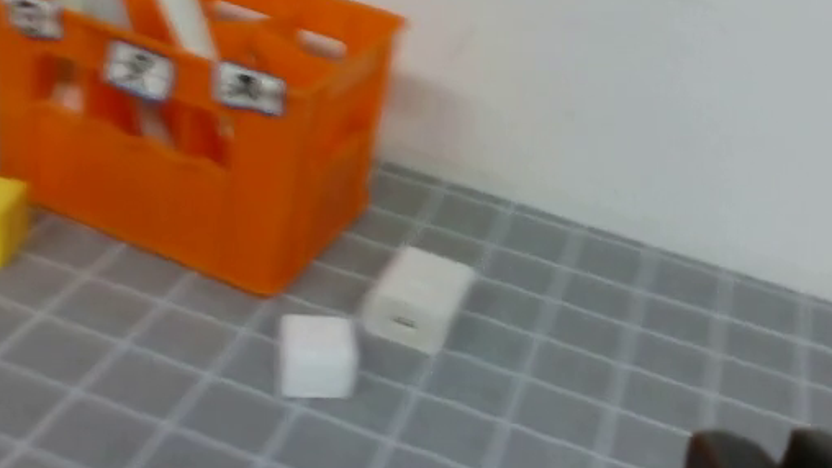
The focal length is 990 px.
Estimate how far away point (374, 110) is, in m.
0.591
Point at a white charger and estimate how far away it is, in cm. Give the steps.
Pixel: (413, 303)
Edge pixels: (379, 281), (455, 316)
Size in the image = √((455 - 379)² + (316 - 281)²) = 84 px
Actual size ≈ 4.5 cm
Distance = focal length · actual size / size in the image = 990 · 4.5 / 84 = 53.0 cm
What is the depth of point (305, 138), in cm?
50.8
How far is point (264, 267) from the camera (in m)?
0.544
